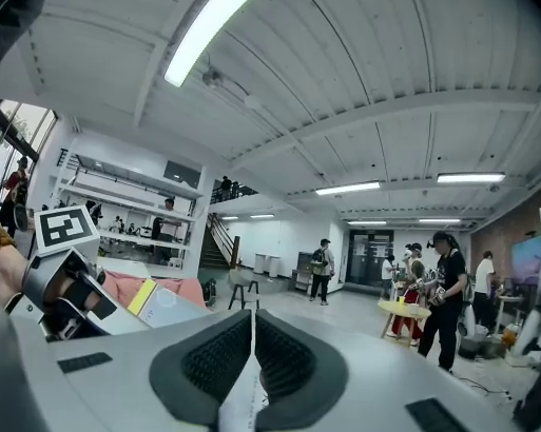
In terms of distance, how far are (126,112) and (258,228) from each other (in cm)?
514.0

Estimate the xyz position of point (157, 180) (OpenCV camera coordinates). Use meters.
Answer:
(-1.546, -0.524, 1.895)

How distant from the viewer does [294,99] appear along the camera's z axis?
5.781 feet

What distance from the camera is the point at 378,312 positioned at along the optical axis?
3138 millimetres

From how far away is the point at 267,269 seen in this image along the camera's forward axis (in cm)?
553.7

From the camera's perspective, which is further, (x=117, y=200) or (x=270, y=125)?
(x=270, y=125)

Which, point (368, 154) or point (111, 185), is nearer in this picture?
point (368, 154)

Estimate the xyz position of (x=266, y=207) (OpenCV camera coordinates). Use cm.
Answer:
(-13.9, -30.5, 538.3)

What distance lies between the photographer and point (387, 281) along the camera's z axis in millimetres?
4381

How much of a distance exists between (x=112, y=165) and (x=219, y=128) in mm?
1671

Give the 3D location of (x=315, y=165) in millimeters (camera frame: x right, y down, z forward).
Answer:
(875, -968, 3010)

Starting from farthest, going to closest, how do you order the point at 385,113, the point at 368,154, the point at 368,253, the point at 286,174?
the point at 368,253 → the point at 286,174 → the point at 368,154 → the point at 385,113

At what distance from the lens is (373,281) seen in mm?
5200

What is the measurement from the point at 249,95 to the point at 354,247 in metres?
6.223

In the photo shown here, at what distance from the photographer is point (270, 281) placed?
4.348m

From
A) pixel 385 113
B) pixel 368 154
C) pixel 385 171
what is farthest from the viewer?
pixel 385 171

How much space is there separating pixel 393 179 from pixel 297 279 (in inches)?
156.40

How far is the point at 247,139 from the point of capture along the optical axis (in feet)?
8.589

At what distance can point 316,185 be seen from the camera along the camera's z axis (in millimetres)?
3961

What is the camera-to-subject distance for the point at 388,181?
120.36 inches

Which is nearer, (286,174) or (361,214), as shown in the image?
(286,174)

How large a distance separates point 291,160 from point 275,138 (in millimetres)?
684

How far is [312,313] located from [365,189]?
2.681 metres
